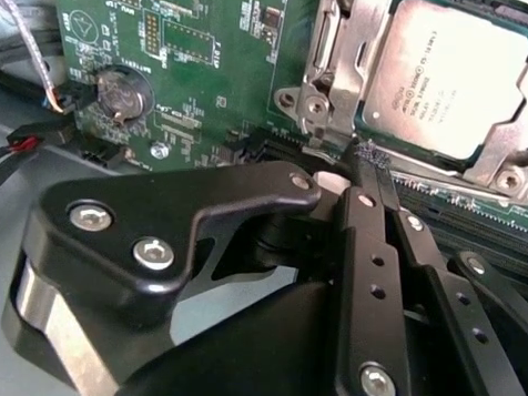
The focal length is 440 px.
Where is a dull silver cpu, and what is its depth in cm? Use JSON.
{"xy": [454, 75], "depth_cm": 12.8}
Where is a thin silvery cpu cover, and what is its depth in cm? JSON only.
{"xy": [337, 36], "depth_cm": 13.3}
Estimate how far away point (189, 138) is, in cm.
18.5
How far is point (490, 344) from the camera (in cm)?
8.3
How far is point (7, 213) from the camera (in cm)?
17.6
